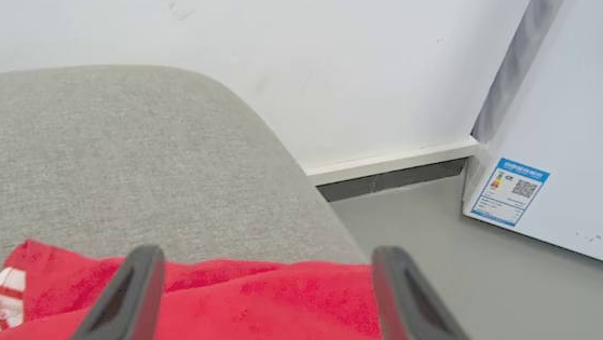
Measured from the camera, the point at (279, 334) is 19.1 centimetres away.
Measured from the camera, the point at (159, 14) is 55.4 centimetres away.
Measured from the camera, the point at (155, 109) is 36.3 centimetres away.
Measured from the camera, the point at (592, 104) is 77.5 centimetres away.
